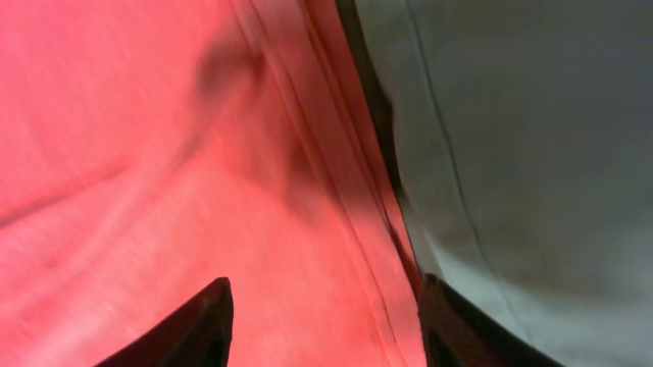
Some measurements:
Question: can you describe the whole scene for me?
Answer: a wrinkled red cloth with a stitched hem fills the left and middle of the view, and a smooth grey-green material with a seam-like line runs down the right. two dark gripper fingertips poke in from the bottom, and soft shadows fall across the cloth. the view is close up and a bit blurry.

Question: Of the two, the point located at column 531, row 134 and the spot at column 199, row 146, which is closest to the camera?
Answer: The point located at column 531, row 134

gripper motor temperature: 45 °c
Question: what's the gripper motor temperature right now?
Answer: 45 °c

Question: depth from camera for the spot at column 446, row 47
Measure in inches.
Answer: Approx. 4.6 inches

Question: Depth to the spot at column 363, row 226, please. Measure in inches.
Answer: Approx. 5.4 inches

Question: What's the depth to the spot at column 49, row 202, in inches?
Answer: Approx. 6.0 inches

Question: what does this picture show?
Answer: it's a close-up of a bright red or pinkish piece of fabric with a stitched edge, next to a grey-green surface, with two dark gripper tips at the bottom.

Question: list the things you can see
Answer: red fabric, grey-green material, two dark gripper tips

